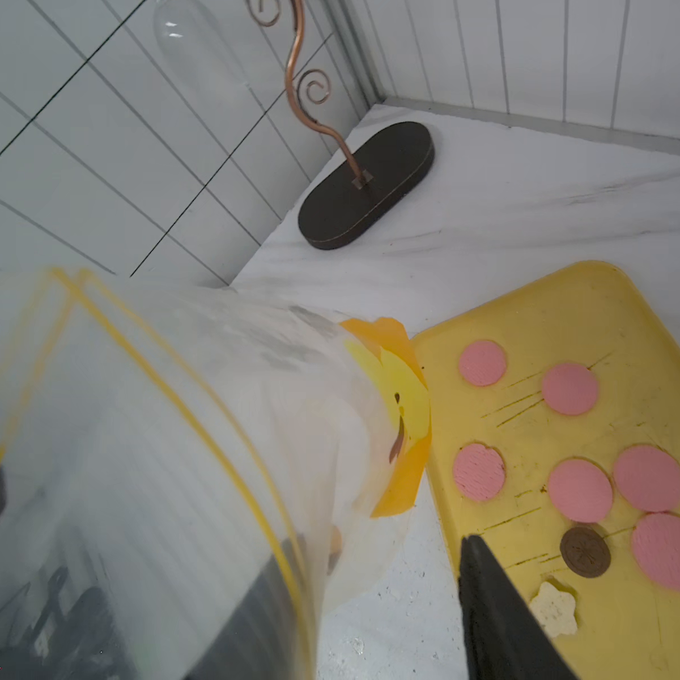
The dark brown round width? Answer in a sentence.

The true width of the dark brown round is 3.1 centimeters.

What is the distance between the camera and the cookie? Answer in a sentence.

From where the picture was taken, the cookie is about 29.0 centimeters away.

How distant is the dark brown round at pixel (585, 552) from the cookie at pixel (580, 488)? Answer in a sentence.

The vector from the cookie to the dark brown round has a length of 4.0 centimeters.

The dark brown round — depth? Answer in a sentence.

Seen from the camera, the dark brown round lies at a depth of 27.2 centimeters.

